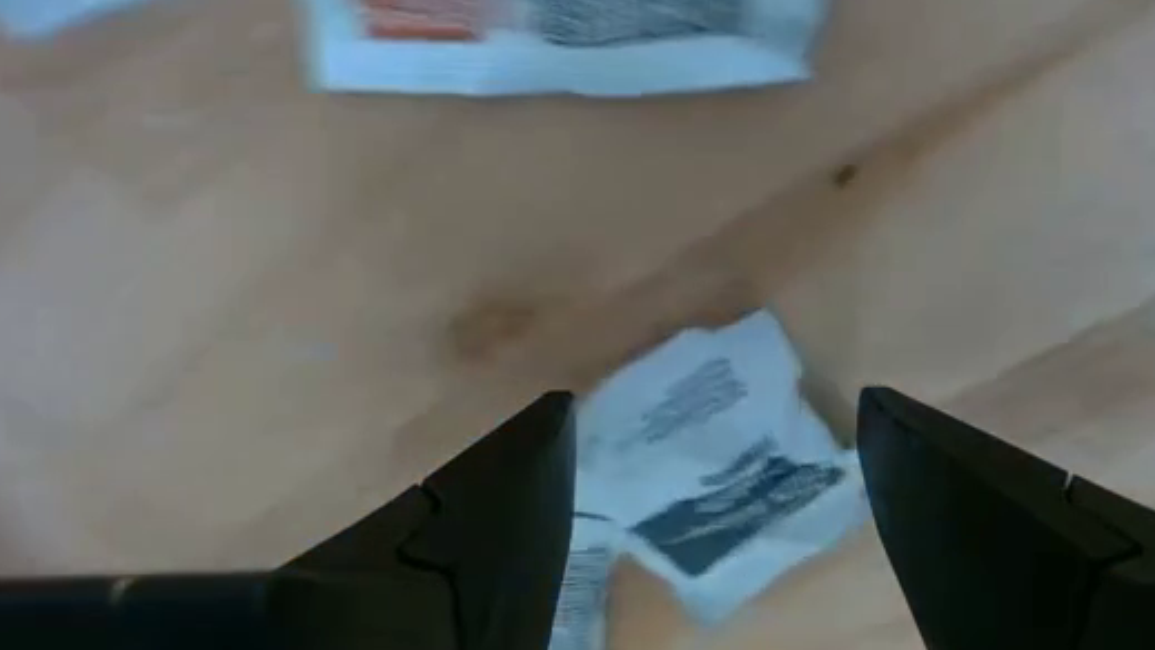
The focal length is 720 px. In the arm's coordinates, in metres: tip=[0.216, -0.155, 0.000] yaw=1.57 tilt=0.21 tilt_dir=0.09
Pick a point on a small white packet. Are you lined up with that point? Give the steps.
Small white packet: pixel (717, 470)
Spot straight below the gripper: (710, 392)
Offset right in the picture ≈ 0.002 m
Offset up in the picture ≈ -0.018 m
Picture right, in the arm's axes = (cos(yaw), sin(yaw)) = (cos(1.57), sin(1.57)) = (0.001, 1.000)
Picture up, in the arm's axes = (-sin(yaw), cos(yaw)) = (-1.000, 0.001)
Move = offset right × picture right + offset up × picture up = 0.002 × (0.001, 1.000) + (-0.018) × (-1.000, 0.001) = (0.018, 0.002) m
Goal = tip + move = (0.216, -0.155) + (0.018, 0.002) = (0.234, -0.153) m
Distance to move = √(0.018² + 0.002²) = 0.018 m
Lined up (within 0.02 m)? 0.018 < 0.02, so yes
